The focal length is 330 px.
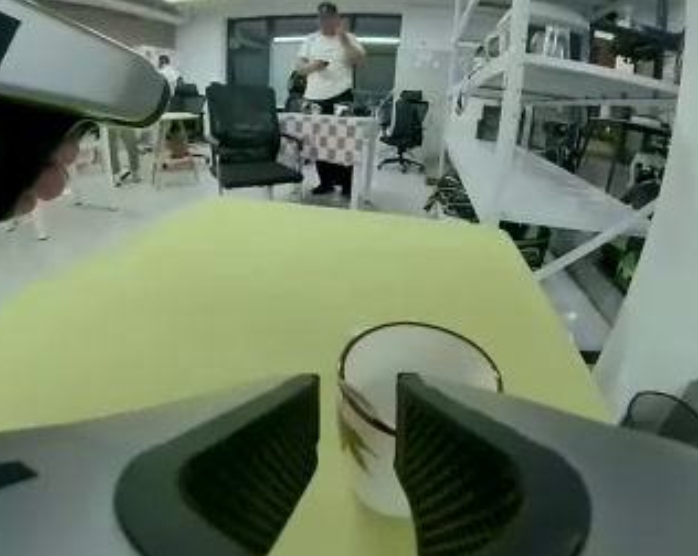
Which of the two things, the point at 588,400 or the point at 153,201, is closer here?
the point at 588,400

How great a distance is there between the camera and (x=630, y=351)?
29.39 inches

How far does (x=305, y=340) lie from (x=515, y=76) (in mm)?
739

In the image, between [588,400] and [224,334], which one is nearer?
[588,400]

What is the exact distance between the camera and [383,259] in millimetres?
486

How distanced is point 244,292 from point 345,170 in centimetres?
275.6

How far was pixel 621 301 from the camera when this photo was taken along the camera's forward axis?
3.288 ft

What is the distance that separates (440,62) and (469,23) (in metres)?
3.061

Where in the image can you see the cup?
(422, 362)

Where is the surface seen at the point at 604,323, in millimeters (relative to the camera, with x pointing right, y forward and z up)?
(947, 1080, -204)

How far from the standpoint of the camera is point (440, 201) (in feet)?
7.363

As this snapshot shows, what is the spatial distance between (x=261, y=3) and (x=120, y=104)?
546.0 centimetres

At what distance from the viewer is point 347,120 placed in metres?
2.113

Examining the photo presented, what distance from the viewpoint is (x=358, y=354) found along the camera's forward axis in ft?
0.582

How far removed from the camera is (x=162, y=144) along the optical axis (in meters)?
2.877

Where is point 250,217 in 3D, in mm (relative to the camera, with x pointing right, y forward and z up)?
(-186, 608, 111)

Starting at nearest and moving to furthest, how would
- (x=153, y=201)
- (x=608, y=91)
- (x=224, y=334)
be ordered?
(x=224, y=334), (x=608, y=91), (x=153, y=201)

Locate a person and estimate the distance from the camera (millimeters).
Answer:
(330, 65), 2381 millimeters

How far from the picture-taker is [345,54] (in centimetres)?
236.7
